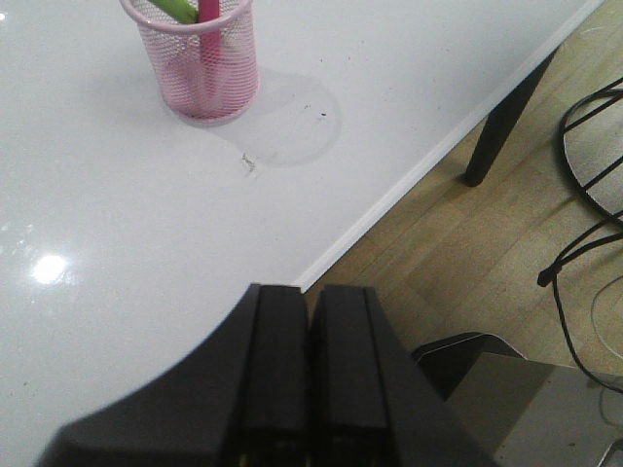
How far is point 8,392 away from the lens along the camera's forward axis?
0.965ft

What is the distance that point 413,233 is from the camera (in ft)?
3.924

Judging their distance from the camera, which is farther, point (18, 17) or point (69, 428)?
point (18, 17)

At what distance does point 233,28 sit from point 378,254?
915 millimetres

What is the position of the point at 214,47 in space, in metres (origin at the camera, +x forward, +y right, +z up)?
(0.314, -0.064, 0.108)

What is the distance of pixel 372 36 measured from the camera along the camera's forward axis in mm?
429

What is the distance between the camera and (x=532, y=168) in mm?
1288

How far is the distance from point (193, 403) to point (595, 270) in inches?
51.37

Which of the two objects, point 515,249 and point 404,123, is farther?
point 515,249

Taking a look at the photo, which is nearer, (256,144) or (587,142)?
(256,144)

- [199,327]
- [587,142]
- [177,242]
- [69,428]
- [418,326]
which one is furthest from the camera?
[587,142]

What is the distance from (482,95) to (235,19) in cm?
21.6

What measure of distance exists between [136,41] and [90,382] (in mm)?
282

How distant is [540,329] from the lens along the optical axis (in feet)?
3.606

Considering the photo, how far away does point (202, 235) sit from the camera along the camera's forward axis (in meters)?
0.342

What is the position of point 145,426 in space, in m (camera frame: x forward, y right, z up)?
(0.065, -0.022, -0.029)

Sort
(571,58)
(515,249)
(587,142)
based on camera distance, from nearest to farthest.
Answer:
(515,249) → (587,142) → (571,58)

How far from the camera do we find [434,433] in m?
0.069

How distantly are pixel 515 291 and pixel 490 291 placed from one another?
0.060 meters

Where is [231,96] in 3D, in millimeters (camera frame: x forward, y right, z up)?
(365, -62, 88)

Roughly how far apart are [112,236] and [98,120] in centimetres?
10.4

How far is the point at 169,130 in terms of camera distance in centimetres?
38.0

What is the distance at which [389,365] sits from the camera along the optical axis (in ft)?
0.277
